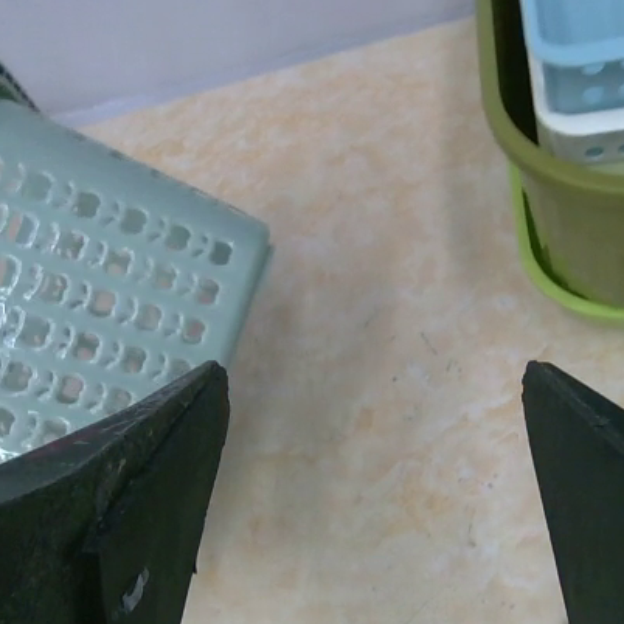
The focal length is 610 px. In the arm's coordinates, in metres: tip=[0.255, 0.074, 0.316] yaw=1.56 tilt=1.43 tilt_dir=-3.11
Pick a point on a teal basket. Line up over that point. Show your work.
Teal basket: pixel (53, 301)
Spot straight below the gripper: (512, 555)
Error right in the picture: about -0.195 m
Error up in the picture: about 0.094 m
Picture right, in the arm's axes = (cos(yaw), sin(yaw)) = (cos(1.56), sin(1.56)) = (0.011, 1.000)
Picture up, in the arm's axes = (-sin(yaw), cos(yaw)) = (-1.000, 0.011)
Move = error right * picture right + error up * picture up = -0.195 * (0.011, 1.000) + 0.094 * (-1.000, 0.011) = (-0.096, -0.194) m
New position = tip + move = (0.255, 0.074) + (-0.096, -0.194) = (0.159, -0.120) m
Length of the move = sqrt((-0.096)^2 + (-0.194)^2) = 0.216 m
Lined up to begin with (within 0.02 m)? 0.216 >= 0.02, so no
